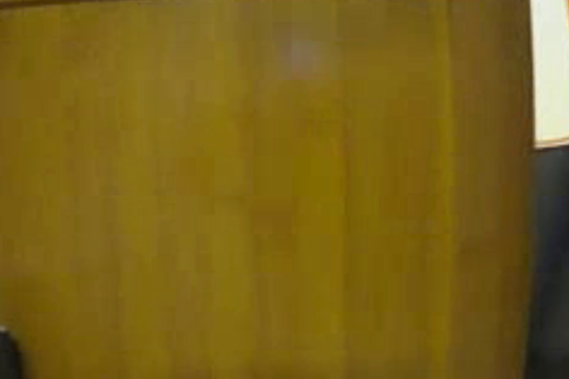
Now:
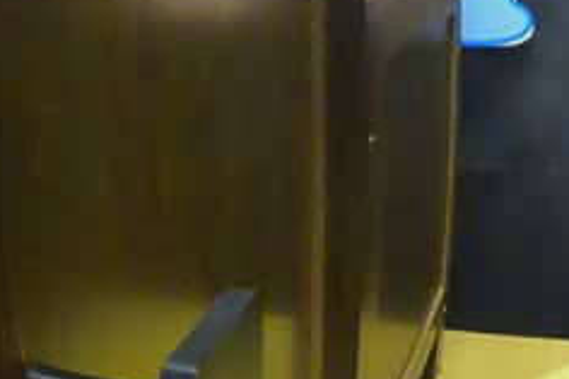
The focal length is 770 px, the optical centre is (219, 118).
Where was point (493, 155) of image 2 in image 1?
hidden
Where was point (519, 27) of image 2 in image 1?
hidden
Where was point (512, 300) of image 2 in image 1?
out of view
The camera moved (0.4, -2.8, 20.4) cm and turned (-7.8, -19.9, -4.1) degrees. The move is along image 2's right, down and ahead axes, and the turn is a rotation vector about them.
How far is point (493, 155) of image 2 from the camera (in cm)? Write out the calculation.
Match in image 1: hidden, so can't triangulate
Estimated depth: about 105.5 cm
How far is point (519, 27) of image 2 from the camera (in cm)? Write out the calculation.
Match in image 1: hidden, so can't triangulate
Estimated depth: about 100.4 cm
